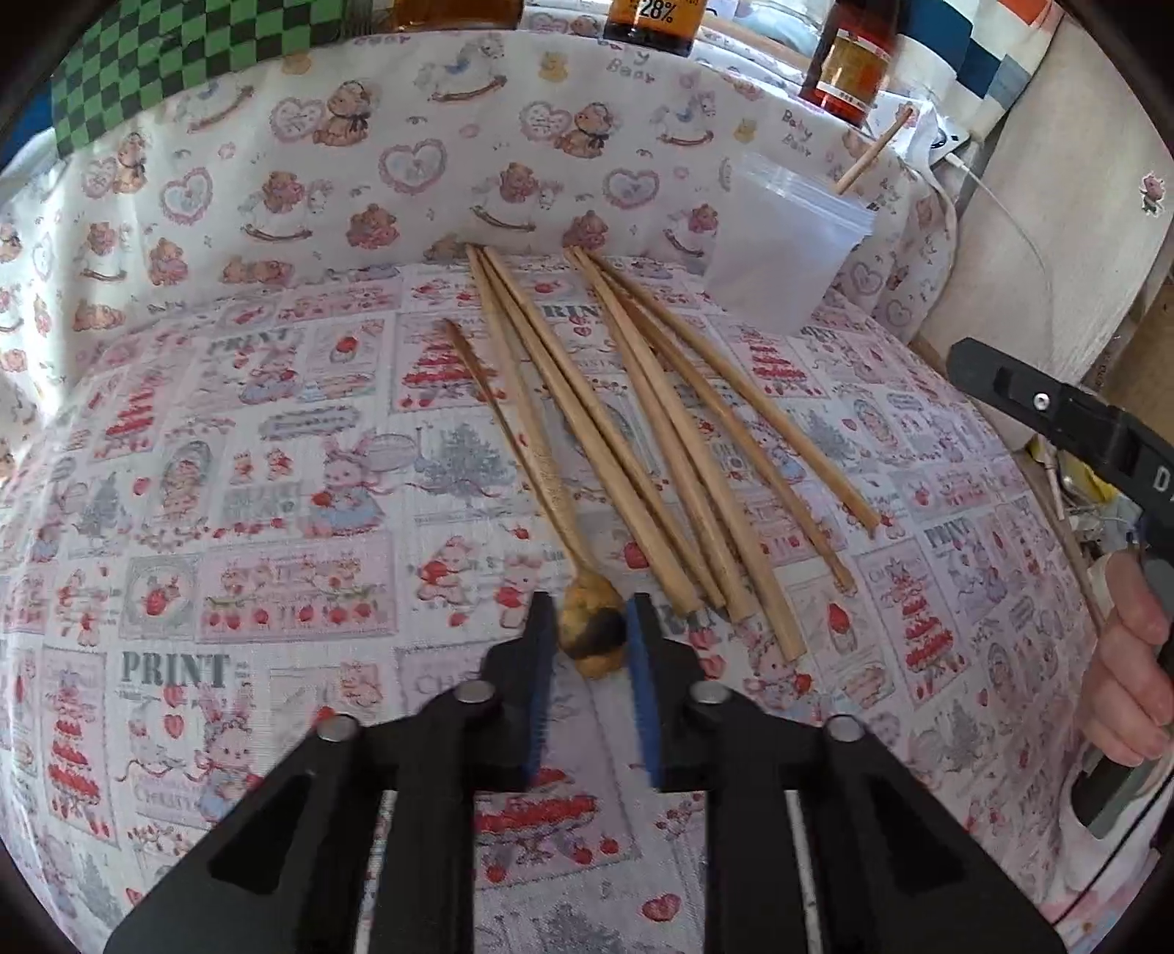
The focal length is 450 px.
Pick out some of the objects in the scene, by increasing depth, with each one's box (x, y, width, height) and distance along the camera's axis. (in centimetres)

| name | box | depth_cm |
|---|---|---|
| wooden spoon | [444, 319, 182, 360] | 11.8 |
| wooden chopstick | [485, 257, 216, 361] | 13.9 |
| wooden chopstick | [604, 308, 137, 301] | 15.0 |
| wooden chopstick | [448, 246, 150, 326] | 16.7 |
| translucent plastic cup | [704, 153, 171, 183] | 20.6 |
| wooden chopstick | [608, 278, 248, 316] | 21.2 |

